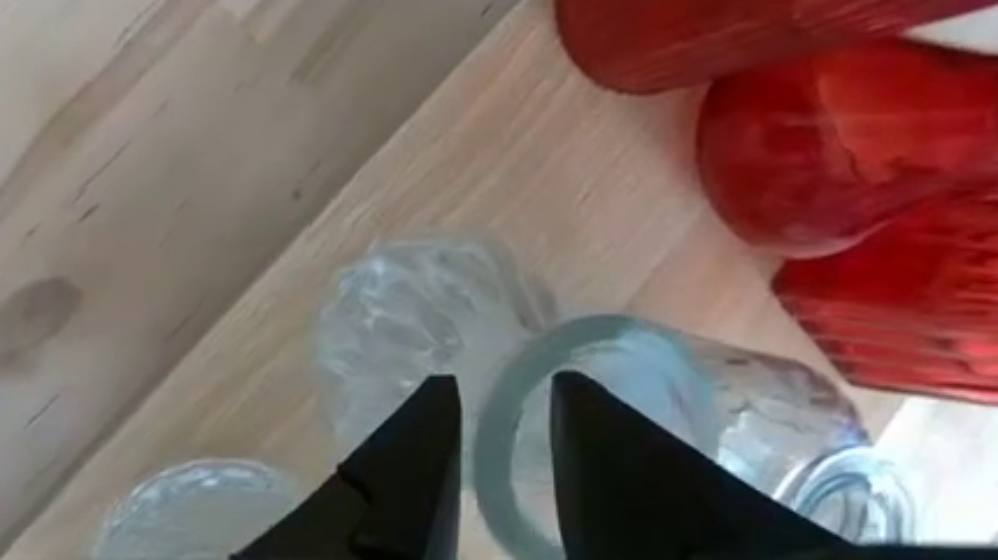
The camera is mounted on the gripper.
Exercise: find the lateral displacement from the fingertips to the ribbed red vase at (992, 307). Report lengths in mm. Use signs: + is left.
-132

Guess how far the ribbed red vase at (992, 307) is from the lens. Report lengths in mm.
192

